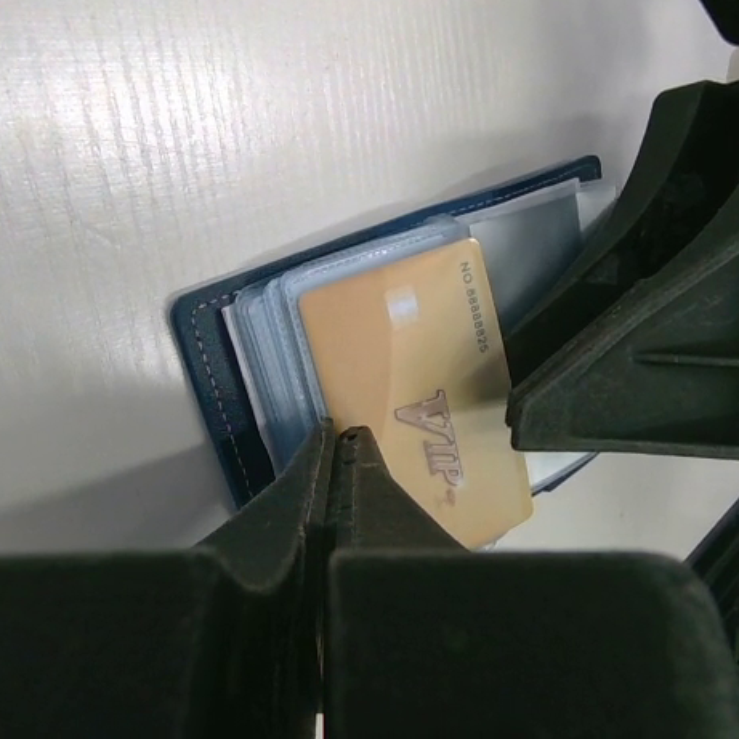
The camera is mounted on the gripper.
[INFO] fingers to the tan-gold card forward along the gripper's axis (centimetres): 2.3
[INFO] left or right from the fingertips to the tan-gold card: right
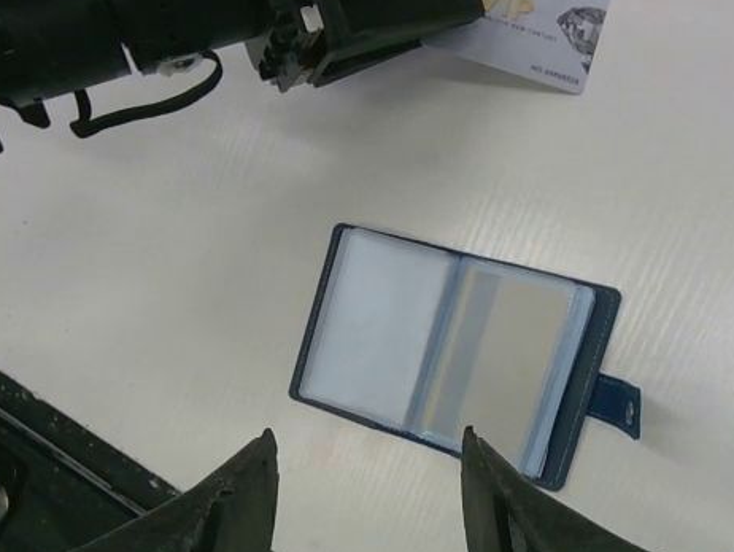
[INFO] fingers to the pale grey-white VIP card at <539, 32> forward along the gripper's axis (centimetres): 25.7
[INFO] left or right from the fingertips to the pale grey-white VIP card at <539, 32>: right
